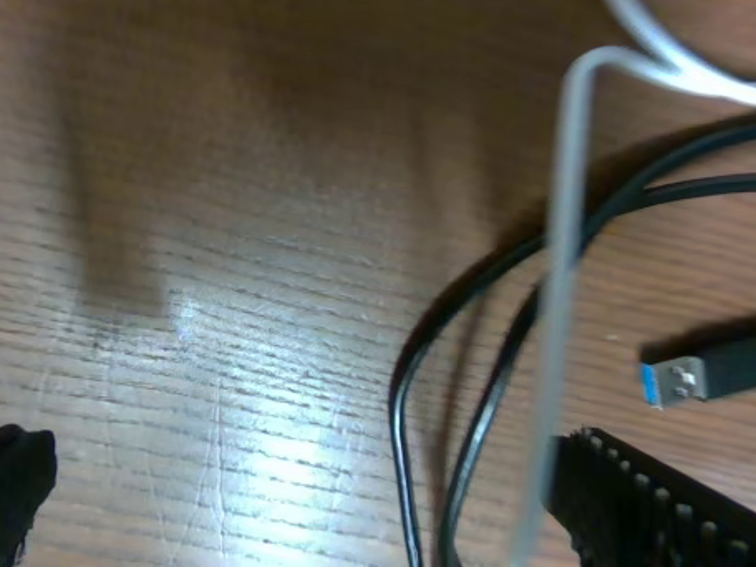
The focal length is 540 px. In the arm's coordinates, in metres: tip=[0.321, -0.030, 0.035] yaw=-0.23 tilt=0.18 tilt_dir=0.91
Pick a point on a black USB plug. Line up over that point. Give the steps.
Black USB plug: at (738, 357)
Going straight down, the gripper lands at: (285, 349)
Error right in the image ≈ 0.116 m
Error up in the image ≈ 0.000 m
Image right, in the arm's axes = (cos(yaw), sin(yaw)) = (cos(-0.23), sin(-0.23)) = (0.974, -0.228)
Image up, in the arm's axes = (-sin(yaw), cos(yaw)) = (0.228, 0.974)
Move = error right × image right + error up × image up = 0.116 × (0.974, -0.228) + 0.000 × (0.228, 0.974) = (0.113, -0.026) m
Target = tip + move = (0.321, -0.030) + (0.113, -0.026) = (0.434, -0.056) m
Length of the move = √(0.113² + (-0.026)²) = 0.116 m
Lined up before moving (within 0.02 m)? 0.116 ≥ 0.02, so no
